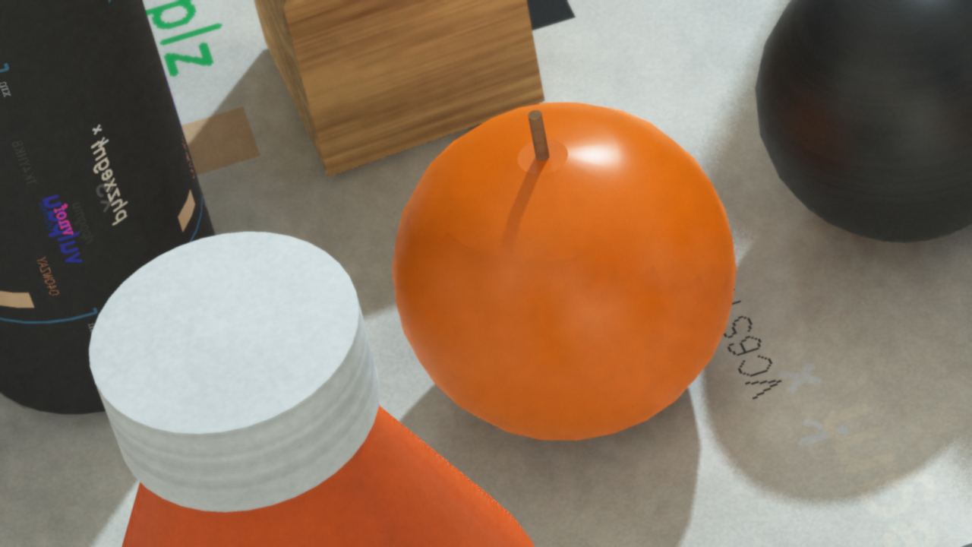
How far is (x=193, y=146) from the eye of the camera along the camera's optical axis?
0.599m

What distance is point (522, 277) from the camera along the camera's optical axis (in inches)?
19.06

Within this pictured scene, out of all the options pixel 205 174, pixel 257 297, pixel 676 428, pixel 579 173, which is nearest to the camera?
pixel 257 297

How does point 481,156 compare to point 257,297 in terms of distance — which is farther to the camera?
point 481,156

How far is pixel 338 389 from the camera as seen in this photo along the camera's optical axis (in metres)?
0.295

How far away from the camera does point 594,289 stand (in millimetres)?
483

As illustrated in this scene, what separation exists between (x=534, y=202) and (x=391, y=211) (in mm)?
93

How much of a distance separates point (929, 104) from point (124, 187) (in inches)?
5.86

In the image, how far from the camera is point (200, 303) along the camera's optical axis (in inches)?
11.96

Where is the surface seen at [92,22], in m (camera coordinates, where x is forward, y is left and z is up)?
(0.485, 0.069, 0.044)

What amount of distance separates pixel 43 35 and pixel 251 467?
200 mm

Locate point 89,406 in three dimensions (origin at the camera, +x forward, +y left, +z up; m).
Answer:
(0.539, 0.077, -0.026)

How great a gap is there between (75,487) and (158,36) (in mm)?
133

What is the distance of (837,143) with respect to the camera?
1.684 feet

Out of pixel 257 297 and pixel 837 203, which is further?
pixel 837 203

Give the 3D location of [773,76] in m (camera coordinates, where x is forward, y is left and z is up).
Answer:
(0.525, -0.055, 0.037)

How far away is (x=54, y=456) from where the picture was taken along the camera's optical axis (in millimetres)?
541

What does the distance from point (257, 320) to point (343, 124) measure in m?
0.278

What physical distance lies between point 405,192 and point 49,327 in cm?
9.0

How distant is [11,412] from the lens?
1.809ft

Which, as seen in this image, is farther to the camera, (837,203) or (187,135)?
(187,135)

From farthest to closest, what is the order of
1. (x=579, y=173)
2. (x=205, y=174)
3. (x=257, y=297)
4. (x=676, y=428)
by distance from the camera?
(x=205, y=174) → (x=676, y=428) → (x=579, y=173) → (x=257, y=297)

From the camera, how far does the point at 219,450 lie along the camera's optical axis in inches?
11.50
